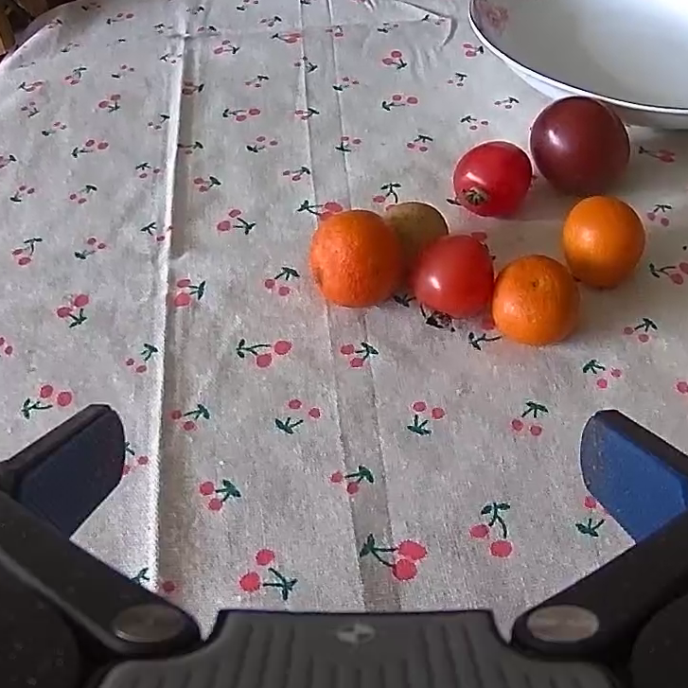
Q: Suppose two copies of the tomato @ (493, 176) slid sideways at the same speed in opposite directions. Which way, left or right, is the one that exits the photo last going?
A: left
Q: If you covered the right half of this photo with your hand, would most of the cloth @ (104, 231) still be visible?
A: yes
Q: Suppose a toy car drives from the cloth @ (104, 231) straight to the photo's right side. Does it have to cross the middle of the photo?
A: yes
